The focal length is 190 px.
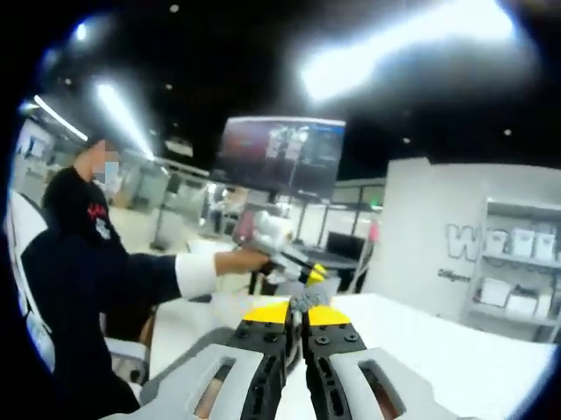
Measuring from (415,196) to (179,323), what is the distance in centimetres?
309.0

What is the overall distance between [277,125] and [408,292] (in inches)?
108.63

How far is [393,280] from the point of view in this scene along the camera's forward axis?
244.7 cm

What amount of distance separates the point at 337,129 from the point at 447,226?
244.5cm

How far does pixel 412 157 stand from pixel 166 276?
3.418 meters

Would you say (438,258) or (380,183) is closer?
(438,258)

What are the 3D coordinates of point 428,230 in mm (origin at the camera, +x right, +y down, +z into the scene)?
(1979, 187, 2200)

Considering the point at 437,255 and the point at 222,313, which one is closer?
the point at 222,313

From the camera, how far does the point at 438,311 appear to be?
1.712m

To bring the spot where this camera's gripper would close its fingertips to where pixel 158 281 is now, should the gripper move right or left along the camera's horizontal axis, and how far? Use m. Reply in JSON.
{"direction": "left", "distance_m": 0.274}

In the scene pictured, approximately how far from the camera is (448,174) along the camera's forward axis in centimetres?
203.3

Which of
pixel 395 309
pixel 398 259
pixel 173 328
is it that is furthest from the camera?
pixel 398 259

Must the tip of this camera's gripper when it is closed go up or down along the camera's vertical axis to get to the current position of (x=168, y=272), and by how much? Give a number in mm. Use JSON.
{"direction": "down", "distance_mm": 53}

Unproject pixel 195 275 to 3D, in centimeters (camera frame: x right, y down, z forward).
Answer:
(-19.5, 11.6, 32.5)

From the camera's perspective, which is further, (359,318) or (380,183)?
(380,183)

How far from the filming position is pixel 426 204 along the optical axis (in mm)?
2286

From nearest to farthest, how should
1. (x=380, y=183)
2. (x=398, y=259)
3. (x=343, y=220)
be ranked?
(x=398, y=259) → (x=380, y=183) → (x=343, y=220)

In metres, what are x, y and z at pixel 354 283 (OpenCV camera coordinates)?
(0.982, 1.043, 2.730)

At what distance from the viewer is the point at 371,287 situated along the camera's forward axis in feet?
8.741

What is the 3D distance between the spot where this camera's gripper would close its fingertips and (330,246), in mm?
4083

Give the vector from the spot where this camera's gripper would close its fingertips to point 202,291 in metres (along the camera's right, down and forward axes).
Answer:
(-0.202, 0.100, 0.207)

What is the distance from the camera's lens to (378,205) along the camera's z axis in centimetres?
371.1

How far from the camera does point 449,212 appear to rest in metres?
1.972

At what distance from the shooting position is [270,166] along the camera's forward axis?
743mm

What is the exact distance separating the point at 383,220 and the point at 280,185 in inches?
100.37

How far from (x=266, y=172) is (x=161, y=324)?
2.153ft

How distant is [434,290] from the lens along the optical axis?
1892 millimetres
